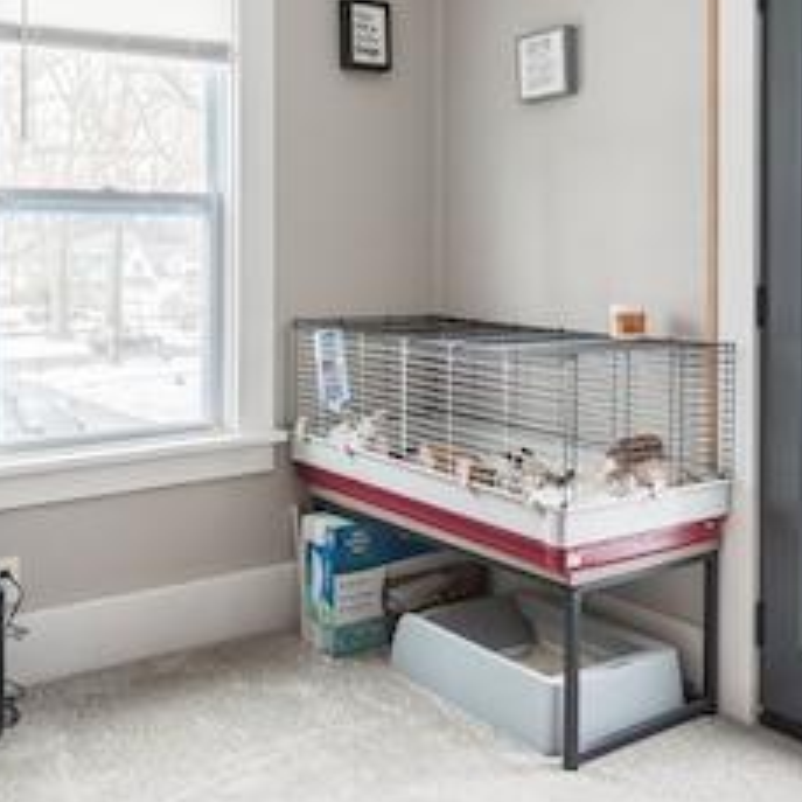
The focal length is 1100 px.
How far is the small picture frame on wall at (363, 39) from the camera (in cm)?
374.2
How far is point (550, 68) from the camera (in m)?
3.463
